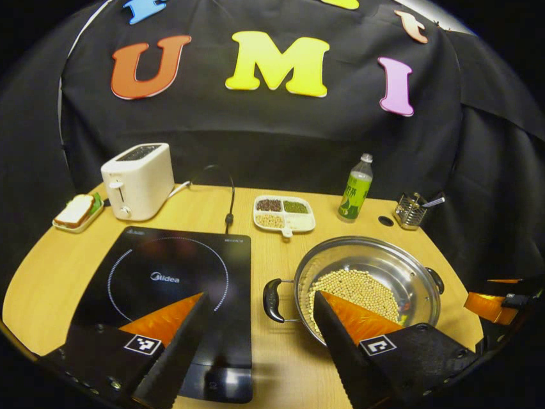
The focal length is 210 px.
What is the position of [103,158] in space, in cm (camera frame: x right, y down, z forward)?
(-64.7, -20.9, 56.9)

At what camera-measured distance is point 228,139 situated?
0.64m

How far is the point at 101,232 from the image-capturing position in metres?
0.36

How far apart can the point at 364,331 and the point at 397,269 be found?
1.050ft

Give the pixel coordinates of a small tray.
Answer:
(87,222)

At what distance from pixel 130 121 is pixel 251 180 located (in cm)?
51.4

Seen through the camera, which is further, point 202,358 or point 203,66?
point 203,66

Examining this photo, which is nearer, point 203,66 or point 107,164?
point 107,164

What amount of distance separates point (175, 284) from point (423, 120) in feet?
3.38

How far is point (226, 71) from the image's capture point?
0.51m

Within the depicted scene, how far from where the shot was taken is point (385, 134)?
66.7 cm

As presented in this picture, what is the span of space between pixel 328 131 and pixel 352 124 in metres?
0.10

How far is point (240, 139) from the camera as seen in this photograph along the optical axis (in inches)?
25.26

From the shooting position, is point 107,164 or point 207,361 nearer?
point 207,361

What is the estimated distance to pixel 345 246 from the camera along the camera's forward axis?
348 millimetres

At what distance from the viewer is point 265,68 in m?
0.52

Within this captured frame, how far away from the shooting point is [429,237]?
0.77 meters

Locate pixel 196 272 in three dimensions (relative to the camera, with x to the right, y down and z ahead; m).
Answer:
(-0.115, 0.116, 0.278)
